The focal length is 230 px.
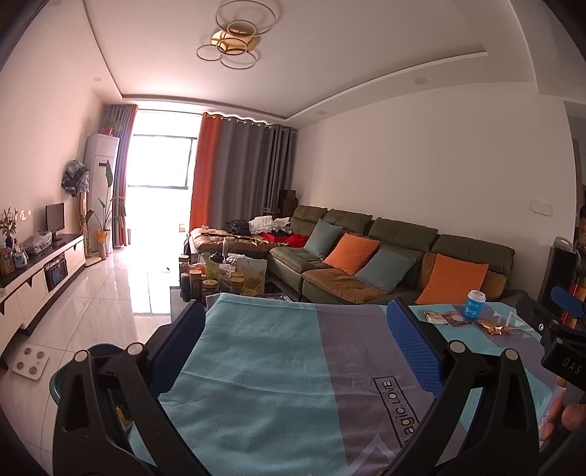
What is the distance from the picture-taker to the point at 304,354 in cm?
32.0

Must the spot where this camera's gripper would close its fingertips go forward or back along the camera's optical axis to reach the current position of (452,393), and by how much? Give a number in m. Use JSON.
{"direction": "back", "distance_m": 0.091}

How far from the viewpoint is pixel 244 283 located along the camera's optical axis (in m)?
1.169

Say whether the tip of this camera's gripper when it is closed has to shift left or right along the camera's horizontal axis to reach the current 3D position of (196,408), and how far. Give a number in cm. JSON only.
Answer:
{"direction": "left", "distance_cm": 11.2}

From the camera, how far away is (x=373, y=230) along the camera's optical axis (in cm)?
212.2

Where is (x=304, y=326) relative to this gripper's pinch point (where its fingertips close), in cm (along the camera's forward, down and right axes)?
(27.2, 13.4, 1.7)

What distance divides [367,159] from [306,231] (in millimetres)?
1190

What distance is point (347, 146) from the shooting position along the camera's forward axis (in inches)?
111.10

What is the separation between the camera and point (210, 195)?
3.410 m

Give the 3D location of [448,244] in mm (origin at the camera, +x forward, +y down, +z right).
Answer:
(1458, 59, 1186)

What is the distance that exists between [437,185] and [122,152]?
4054 mm

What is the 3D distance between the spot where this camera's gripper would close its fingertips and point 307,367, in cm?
22.4

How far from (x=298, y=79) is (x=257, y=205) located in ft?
7.295

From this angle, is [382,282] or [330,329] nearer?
[330,329]

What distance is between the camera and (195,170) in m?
3.228

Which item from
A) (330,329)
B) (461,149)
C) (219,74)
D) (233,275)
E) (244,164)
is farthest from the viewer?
(244,164)

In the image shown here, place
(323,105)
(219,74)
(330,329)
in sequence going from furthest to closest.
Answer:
(323,105), (219,74), (330,329)

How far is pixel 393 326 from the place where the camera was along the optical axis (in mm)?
94

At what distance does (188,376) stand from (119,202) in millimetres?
3508

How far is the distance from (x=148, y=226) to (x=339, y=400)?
391.9cm

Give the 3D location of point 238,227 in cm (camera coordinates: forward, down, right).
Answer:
(299.8, -13.7, -78.7)

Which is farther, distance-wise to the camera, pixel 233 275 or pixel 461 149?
pixel 461 149

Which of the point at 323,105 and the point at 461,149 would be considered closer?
the point at 461,149

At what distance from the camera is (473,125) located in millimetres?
1332

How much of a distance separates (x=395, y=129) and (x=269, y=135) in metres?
2.311

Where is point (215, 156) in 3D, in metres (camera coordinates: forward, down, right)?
(3.334, -1.313, -1.317)

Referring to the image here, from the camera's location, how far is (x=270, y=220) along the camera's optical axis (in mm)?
3230
